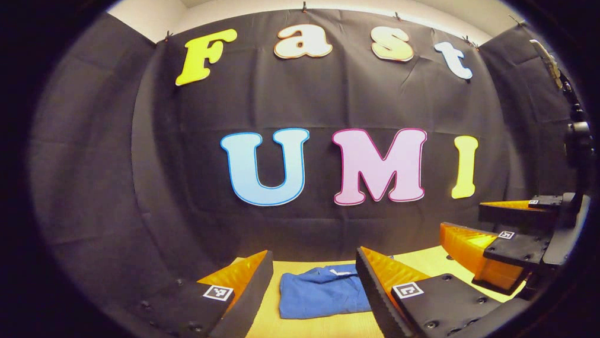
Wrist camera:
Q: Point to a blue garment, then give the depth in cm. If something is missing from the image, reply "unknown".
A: [323, 295], 44.5 cm
